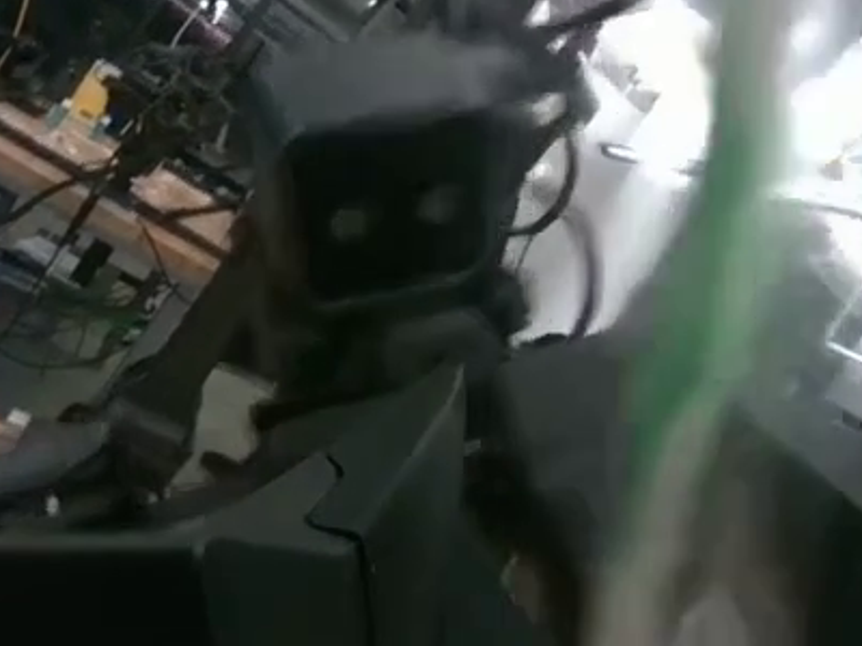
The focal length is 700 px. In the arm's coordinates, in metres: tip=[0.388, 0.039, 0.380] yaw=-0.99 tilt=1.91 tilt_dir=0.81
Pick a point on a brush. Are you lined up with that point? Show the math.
Brush: pixel (710, 281)
Spot straight below the gripper: (470, 566)
Gap right in the image ≈ -0.002 m
Gap up in the image ≈ -0.047 m, ignoring height (the point only appears above the landing spot because of the viewpoint)
Image right, in the arm's axes = (cos(yaw), sin(yaw)) = (cos(-0.99), sin(-0.99)) = (0.549, -0.836)
Image up, in the arm's axes = (-sin(yaw), cos(yaw)) = (0.836, 0.549)
Move = gap right × image right + gap up × image up = -0.002 × (0.549, -0.836) + (-0.047) × (0.836, 0.549) = (-0.040, -0.024) m
Target = tip + move = (0.388, 0.039) + (-0.040, -0.024) = (0.348, 0.015) m
Distance to move = √((-0.040)² + (-0.024)²) = 0.047 m
Lined up (within 0.02 m)? 0.047 ≥ 0.02, so no
